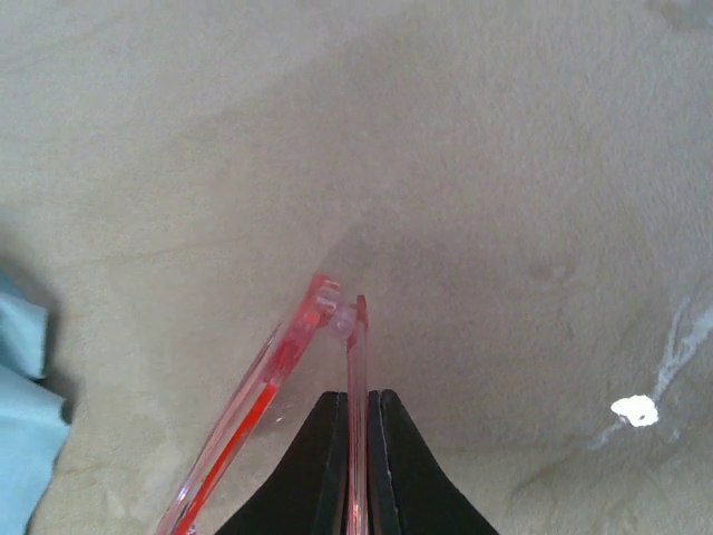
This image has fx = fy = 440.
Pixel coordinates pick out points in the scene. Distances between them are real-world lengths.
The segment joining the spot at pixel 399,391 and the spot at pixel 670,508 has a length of 6 centimeters.
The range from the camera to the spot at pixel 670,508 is 9 centimeters.
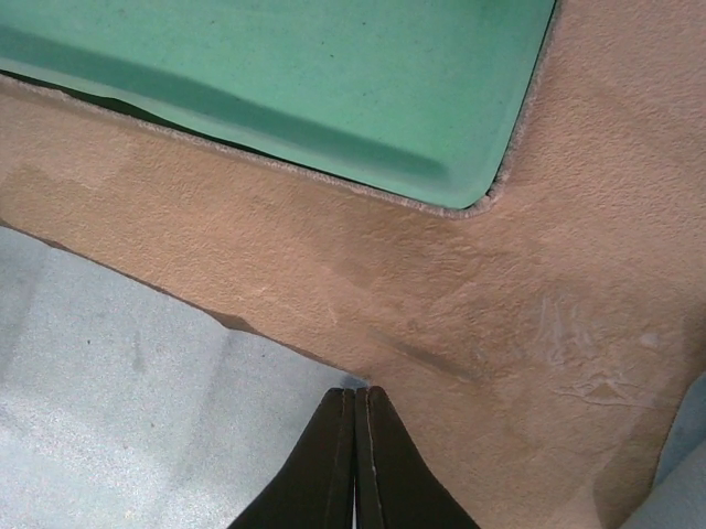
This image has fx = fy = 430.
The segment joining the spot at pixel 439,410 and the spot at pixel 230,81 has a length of 9 centimeters.
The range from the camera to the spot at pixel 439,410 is 10 centimeters.
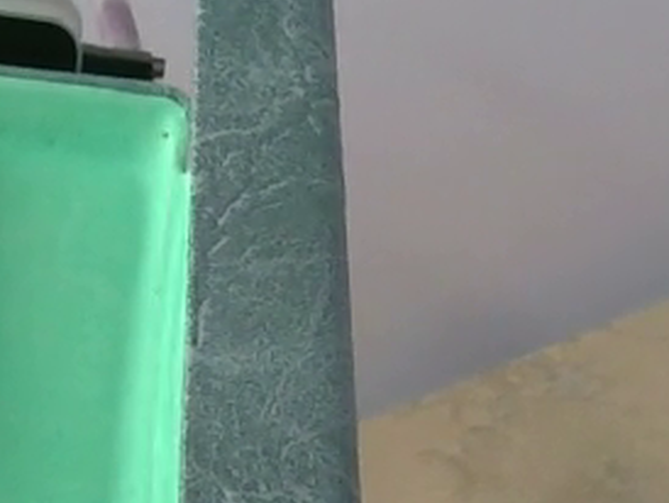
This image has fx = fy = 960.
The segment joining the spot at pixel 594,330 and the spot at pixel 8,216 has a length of 65 centimeters.
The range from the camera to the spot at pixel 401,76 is 71 centimeters.
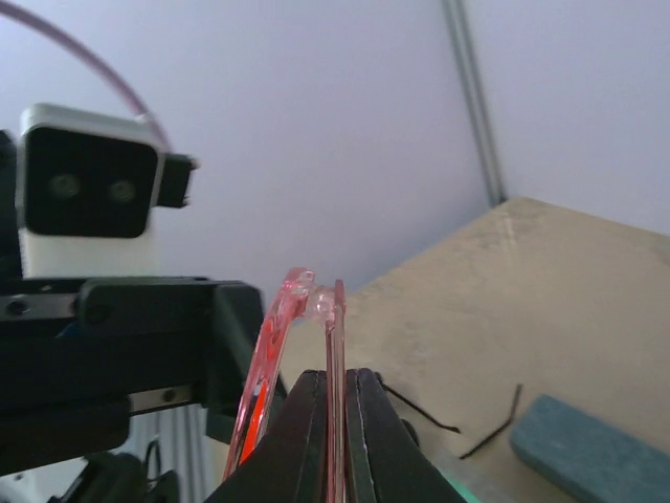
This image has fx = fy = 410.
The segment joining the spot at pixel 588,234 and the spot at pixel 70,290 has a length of 70 centimeters.
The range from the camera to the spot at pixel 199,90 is 61 centimeters.
